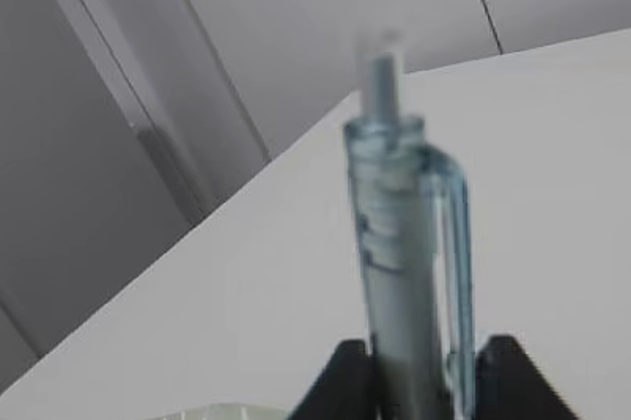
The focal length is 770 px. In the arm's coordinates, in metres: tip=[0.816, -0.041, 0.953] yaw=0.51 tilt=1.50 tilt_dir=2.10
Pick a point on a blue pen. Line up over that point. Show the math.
Blue pen: pixel (409, 261)
Where the gripper would land: below the image
Error right in the image ≈ 0.007 m
Error up in the image ≈ -0.011 m, after correcting for the viewing angle (in raw pixels, the point is above the landing spot)
Image right, in the arm's axes = (cos(yaw), sin(yaw)) = (cos(0.51), sin(0.51)) = (0.873, 0.488)
Image up, in the arm's axes = (-sin(yaw), cos(yaw)) = (-0.488, 0.873)
Move = error right × image right + error up × image up = 0.007 × (0.873, 0.488) + (-0.011) × (-0.488, 0.873) = (0.011, -0.006) m
New position = tip + move = (0.816, -0.041) + (0.011, -0.006) = (0.827, -0.047) m
Length of the move = √(0.011² + (-0.006)²) = 0.013 m
Lined up to begin with (within 0.02 m)? 0.013 < 0.02, so yes
